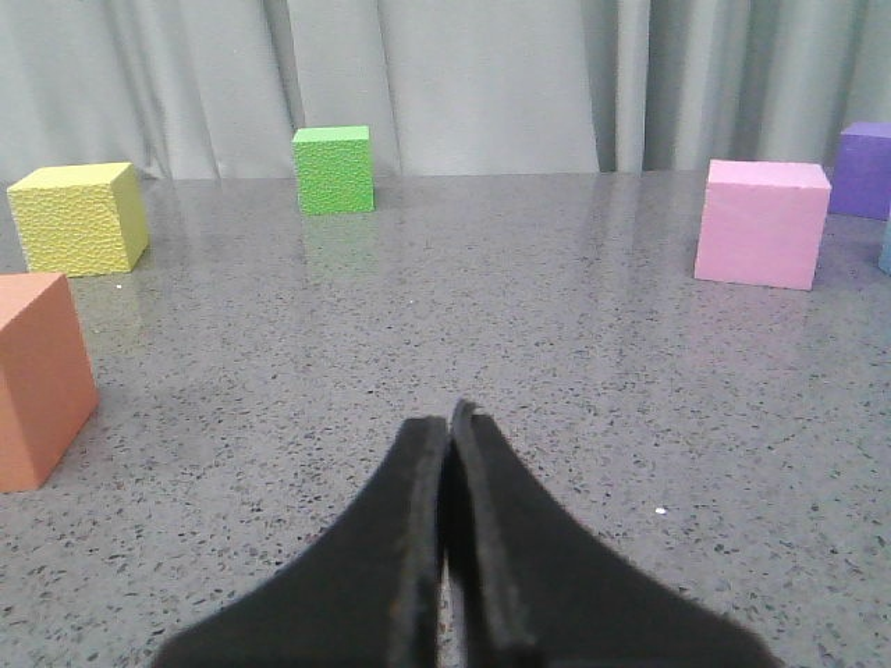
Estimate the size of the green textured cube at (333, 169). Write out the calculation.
True size ~ 6.9 cm
Opposite edges: (331, 128), (336, 211)
Size in pixels = sqrt((336 - 331)**2 + (211 - 128)**2) = 83 px
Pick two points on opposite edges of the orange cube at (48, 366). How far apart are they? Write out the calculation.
True size ~ 7.8 cm
Opposite edges: (48, 273), (48, 476)
Size in pixels = 476 - 273 = 203 px
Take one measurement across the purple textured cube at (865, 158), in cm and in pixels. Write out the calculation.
True size ~ 7.1 cm
Opposite edges: (858, 215), (870, 122)
Size in pixels = sqrt((870 - 858)**2 + (215 - 122)**2) = 94 px
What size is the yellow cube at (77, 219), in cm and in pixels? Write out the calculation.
True size ~ 7.3 cm
Opposite edges: (74, 166), (82, 275)
Size in pixels = sqrt((82 - 74)**2 + (275 - 166)**2) = 109 px
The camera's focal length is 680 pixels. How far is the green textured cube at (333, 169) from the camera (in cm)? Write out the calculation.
Depth = focal length * true size / size in pixels = 680 * 6.9 / 83 = 56.5 cm
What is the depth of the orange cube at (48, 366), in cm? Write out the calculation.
Depth = focal length * true size / size in pixels = 680 * 7.8 / 203 = 26.1 cm
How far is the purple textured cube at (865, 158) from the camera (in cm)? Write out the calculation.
Depth = focal length * true size / size in pixels = 680 * 7.1 / 94 = 51.4 cm
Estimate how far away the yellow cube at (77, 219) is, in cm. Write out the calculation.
Depth = focal length * true size / size in pixels = 680 * 7.3 / 109 = 45.5 cm
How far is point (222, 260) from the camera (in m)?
0.467
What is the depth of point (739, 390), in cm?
29.6
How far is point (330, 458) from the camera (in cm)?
26.0
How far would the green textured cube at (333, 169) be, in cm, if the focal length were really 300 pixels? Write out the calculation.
Depth = focal length * true size / size in pixels = 300 * 6.9 / 83 = 24.9 cm
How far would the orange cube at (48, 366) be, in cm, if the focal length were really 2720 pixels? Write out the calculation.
Depth = focal length * true size / size in pixels = 2720 * 7.8 / 203 = 104.5 cm
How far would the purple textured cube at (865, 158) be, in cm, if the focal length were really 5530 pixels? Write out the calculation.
Depth = focal length * true size / size in pixels = 5530 * 7.1 / 94 = 417.7 cm
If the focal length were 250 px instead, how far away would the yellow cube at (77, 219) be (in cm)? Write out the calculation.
Depth = focal length * true size / size in pixels = 250 * 7.3 / 109 = 16.7 cm
